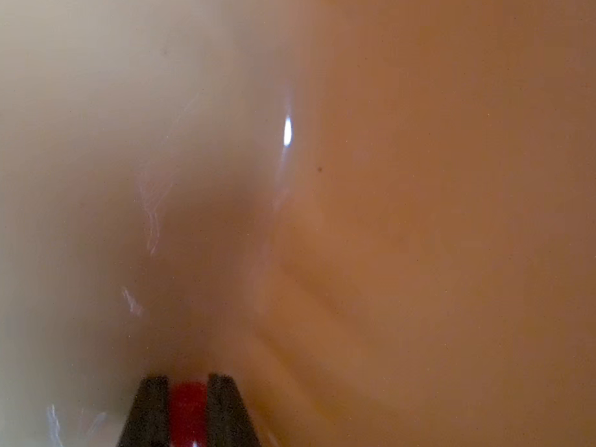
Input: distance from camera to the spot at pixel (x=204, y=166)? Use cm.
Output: 9 centimeters
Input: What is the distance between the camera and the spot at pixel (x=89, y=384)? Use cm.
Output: 9 centimeters
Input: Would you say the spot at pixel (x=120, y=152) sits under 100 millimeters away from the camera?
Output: yes
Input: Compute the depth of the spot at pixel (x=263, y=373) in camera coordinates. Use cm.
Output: 12 centimeters
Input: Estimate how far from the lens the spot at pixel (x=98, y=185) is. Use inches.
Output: 3 inches
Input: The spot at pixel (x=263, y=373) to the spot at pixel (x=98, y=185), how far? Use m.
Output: 0.06 meters
